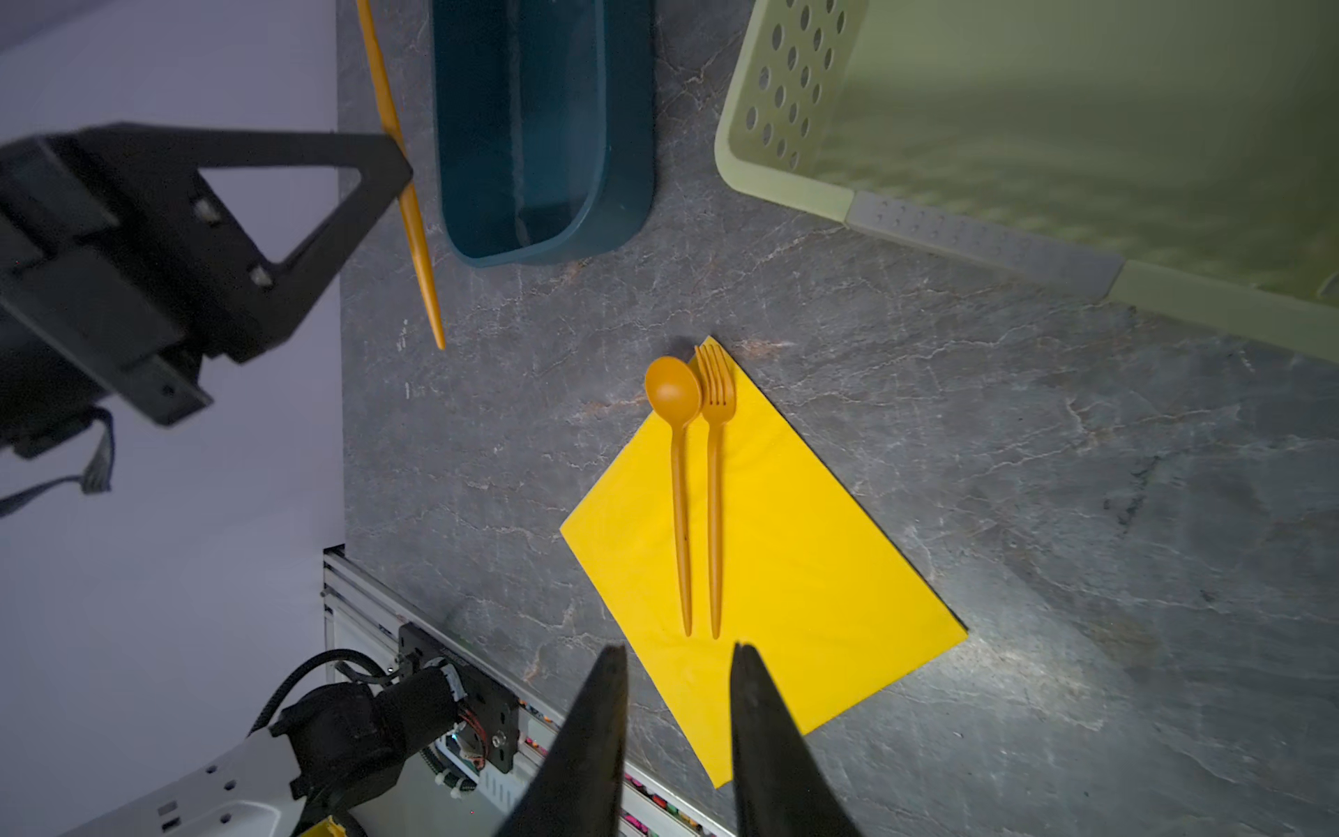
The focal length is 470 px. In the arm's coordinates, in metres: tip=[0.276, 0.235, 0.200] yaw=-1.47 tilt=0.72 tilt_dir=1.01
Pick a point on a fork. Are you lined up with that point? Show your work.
Fork: at (718, 399)
Going straight down, the gripper lands at: (873, 488)
Offset right in the picture ≈ -0.090 m
Offset up in the picture ≈ 0.043 m
Picture right, in the arm's axes = (cos(yaw), sin(yaw)) = (cos(-1.47), sin(-1.47)) = (0.101, -0.995)
Picture up, in the arm's axes = (-sin(yaw), cos(yaw)) = (0.995, 0.101)
Move = offset right * picture right + offset up * picture up = -0.090 * (0.101, -0.995) + 0.043 * (0.995, 0.101) = (0.034, 0.094) m
Target = tip + move = (0.276, 0.235) + (0.034, 0.094) = (0.310, 0.329) m
Distance to move = sqrt(0.034^2 + 0.094^2) = 0.100 m
Lined up (within 0.02 m)? 0.100 >= 0.02, so no
